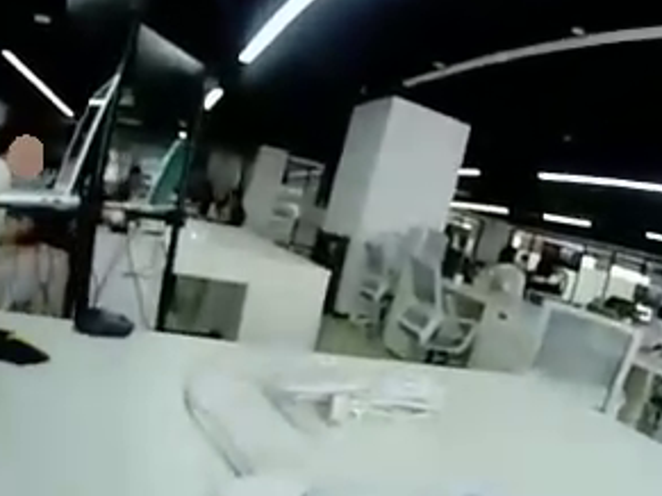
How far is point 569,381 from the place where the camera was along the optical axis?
67.83 inches

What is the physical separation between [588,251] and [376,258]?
7.243ft

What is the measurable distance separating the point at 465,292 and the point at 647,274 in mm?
2313

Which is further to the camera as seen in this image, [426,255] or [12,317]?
[426,255]

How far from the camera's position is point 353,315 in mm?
4686

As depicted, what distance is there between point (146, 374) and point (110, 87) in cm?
58.9

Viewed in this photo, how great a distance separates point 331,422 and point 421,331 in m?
2.787

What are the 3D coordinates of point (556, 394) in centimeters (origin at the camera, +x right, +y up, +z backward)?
(50.7, -32.0, -96.3)

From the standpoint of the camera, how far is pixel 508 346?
2799mm

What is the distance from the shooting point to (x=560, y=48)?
113.77 inches

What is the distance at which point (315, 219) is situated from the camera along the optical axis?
18.169 feet

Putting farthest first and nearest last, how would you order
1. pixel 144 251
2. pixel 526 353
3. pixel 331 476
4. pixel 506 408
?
pixel 144 251 → pixel 526 353 → pixel 506 408 → pixel 331 476

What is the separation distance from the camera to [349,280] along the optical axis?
15.479 ft

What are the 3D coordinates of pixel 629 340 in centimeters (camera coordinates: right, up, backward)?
(116.9, -32.5, -161.1)

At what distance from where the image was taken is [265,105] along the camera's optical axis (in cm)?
551.7

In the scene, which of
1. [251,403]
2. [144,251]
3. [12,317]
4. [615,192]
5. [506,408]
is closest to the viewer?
[251,403]

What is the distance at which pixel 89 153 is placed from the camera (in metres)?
0.847

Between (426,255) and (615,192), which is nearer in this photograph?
(426,255)

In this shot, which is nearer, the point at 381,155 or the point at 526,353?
the point at 526,353

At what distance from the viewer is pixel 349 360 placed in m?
0.848

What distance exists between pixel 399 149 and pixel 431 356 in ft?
7.569

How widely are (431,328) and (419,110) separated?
2.576 meters

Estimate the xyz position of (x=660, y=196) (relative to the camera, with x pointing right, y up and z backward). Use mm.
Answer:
(3265, 660, -4025)
